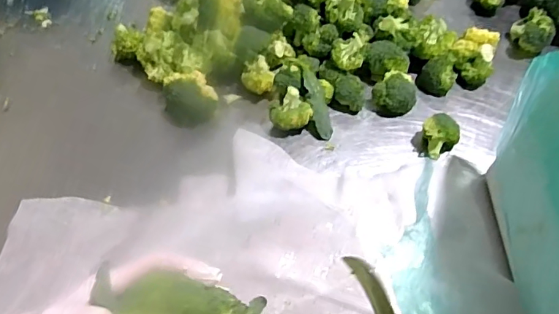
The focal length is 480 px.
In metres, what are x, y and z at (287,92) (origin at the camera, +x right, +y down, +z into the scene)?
(0.011, -0.085, 0.625)

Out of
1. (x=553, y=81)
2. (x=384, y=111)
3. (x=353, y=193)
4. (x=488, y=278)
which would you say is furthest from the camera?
(x=384, y=111)

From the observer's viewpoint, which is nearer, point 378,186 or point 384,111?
point 378,186

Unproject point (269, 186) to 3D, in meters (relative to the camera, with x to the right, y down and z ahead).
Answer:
(-0.012, 0.035, 0.564)

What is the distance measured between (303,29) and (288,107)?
0.455 ft

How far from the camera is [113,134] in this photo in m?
0.643

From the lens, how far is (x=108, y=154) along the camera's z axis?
62.6cm

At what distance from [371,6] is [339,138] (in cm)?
19.9

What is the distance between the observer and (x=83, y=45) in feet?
2.338

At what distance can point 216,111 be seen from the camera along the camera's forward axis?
65.4 cm

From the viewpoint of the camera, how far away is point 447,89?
0.676 m

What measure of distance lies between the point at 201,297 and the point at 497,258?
0.361 meters

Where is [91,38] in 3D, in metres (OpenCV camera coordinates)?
(-0.285, -0.178, 0.718)

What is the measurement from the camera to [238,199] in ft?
1.815

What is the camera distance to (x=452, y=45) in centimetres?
67.9

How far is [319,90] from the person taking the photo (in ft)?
2.091

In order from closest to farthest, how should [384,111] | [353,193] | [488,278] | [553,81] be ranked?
[553,81] → [488,278] → [353,193] → [384,111]

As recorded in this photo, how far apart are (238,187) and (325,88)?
19.1 cm

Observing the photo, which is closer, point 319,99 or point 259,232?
point 259,232

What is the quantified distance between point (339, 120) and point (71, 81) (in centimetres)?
38.5

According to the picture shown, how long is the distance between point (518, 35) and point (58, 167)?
2.260 ft

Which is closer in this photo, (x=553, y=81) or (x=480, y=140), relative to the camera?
(x=553, y=81)

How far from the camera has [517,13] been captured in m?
0.778
